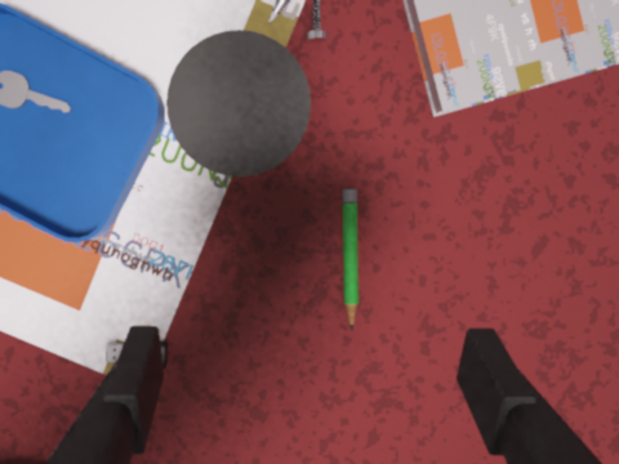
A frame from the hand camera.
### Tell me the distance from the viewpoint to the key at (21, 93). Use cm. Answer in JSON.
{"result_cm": 33.6}

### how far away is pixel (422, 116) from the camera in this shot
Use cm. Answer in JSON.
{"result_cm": 35.5}

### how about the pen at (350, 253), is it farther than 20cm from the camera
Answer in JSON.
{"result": true}

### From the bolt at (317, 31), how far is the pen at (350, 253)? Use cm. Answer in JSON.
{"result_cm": 14.1}

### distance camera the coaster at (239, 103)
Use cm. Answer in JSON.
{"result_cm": 34.4}

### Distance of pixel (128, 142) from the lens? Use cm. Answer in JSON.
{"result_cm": 34.4}

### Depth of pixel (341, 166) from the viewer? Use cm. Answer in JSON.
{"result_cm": 35.5}

